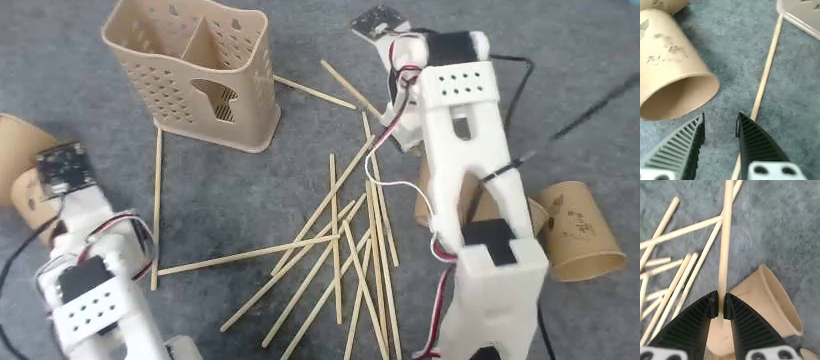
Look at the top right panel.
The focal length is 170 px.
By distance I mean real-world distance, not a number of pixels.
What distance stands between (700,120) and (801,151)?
97 mm

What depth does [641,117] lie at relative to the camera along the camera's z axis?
0.390 ft

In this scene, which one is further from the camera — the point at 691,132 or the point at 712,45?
the point at 712,45

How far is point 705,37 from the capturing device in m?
0.169

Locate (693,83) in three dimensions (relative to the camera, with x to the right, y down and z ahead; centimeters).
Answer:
(-3.4, -0.6, 15.7)

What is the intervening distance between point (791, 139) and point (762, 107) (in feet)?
0.122

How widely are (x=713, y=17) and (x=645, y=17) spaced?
6.9 centimetres

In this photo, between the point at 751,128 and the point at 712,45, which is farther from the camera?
the point at 712,45

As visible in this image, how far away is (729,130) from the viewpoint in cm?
15.5

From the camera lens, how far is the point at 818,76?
162 millimetres

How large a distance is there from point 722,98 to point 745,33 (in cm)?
6.9

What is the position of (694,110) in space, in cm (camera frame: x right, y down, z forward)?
(-3.3, 1.9, 15.6)

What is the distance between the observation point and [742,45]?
0.167m

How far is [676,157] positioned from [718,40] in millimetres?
120

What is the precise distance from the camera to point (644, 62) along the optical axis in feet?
0.368

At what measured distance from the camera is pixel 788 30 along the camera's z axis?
0.167m

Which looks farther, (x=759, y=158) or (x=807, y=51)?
(x=807, y=51)

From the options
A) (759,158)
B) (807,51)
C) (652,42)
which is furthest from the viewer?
(807,51)

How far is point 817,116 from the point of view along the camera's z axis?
158 mm

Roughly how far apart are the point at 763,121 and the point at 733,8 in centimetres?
11.7

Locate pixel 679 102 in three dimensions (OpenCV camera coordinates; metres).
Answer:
(-0.047, 0.012, 0.155)

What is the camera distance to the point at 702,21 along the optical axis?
174 millimetres

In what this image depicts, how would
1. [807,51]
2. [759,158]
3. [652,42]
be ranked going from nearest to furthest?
[759,158]
[652,42]
[807,51]
